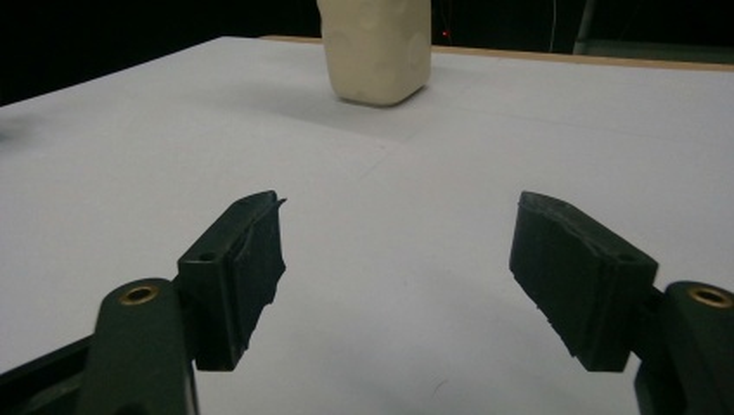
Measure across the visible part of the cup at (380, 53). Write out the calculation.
Real size ≈ 9.4 cm
Opposite edges: (326, 53), (430, 53)
Size in pixels = 430 - 326 = 104 px
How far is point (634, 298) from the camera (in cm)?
7.1
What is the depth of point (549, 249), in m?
0.088
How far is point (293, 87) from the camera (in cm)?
41.7
